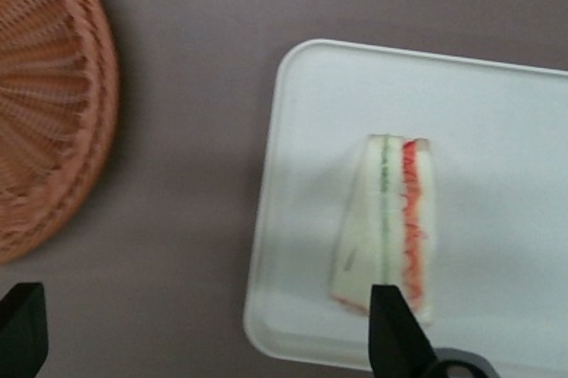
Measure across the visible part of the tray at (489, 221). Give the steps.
True size ≈ 23.7 cm
Opposite edges: (473, 351), (510, 66)
Apparent size = √((510 − 473)² + (351 − 66)²) = 287 px
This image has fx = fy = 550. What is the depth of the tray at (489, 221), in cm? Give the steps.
Distance from the camera = focal length × true size ÷ apparent size = 550 × 23.7 ÷ 287 = 45.4 cm
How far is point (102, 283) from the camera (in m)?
0.466
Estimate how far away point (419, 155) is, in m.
0.438
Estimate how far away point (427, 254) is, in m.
0.446
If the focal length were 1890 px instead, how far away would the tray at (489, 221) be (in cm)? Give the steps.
Distance from the camera = focal length × true size ÷ apparent size = 1890 × 23.7 ÷ 287 = 156.1 cm
